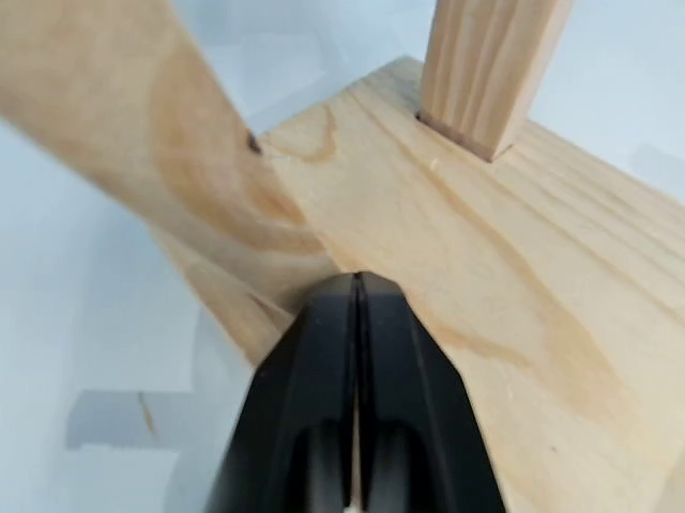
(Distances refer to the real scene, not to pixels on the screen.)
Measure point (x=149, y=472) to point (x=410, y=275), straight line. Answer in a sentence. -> The distance of point (x=149, y=472) from point (x=410, y=275) is about 10.2 cm.
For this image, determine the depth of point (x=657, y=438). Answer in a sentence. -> Point (x=657, y=438) appears at a camera distance of 9.1 cm.
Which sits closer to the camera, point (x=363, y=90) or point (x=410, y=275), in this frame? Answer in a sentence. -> Weighing point (x=363, y=90) against point (x=410, y=275) for camera distance, the nearer is point (x=410, y=275).
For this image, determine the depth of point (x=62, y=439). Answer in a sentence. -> The camera depth at point (x=62, y=439) is 10.2 cm.
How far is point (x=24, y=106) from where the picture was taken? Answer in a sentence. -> The depth of point (x=24, y=106) is 7.6 cm.
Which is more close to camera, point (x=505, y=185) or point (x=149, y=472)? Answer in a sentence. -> Between point (x=149, y=472) and point (x=505, y=185), the nearer to the camera turns out to be point (x=149, y=472).
